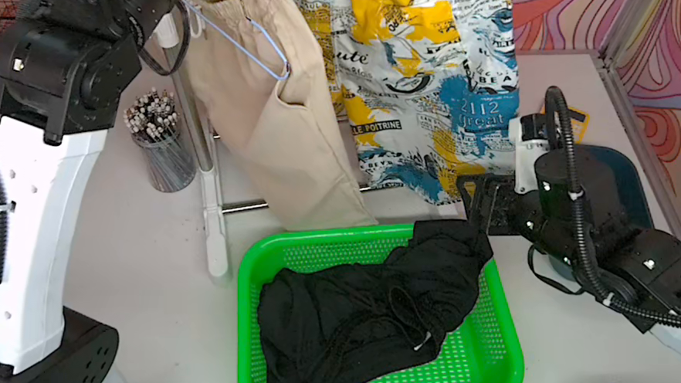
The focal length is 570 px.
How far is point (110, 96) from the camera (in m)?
0.394
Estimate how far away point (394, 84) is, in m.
0.796
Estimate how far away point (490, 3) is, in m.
0.632
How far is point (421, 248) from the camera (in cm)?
83.2
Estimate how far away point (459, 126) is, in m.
0.771
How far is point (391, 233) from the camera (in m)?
0.858
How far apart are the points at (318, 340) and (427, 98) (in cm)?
37.9
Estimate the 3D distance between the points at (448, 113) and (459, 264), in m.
0.213
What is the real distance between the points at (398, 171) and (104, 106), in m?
0.628
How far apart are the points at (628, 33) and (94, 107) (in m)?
1.157
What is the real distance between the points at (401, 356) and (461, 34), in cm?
46.0
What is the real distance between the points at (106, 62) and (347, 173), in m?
0.402
